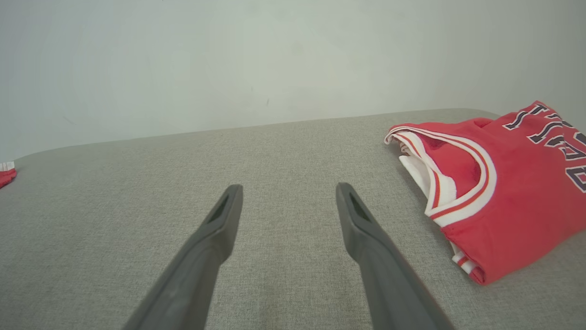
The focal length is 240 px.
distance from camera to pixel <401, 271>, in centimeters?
6.4 cm
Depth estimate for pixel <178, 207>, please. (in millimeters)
242 mm
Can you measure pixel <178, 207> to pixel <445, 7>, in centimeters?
59.1 cm
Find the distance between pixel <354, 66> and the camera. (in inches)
20.4 in
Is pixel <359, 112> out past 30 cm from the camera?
yes
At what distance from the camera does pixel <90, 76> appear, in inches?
21.9 in
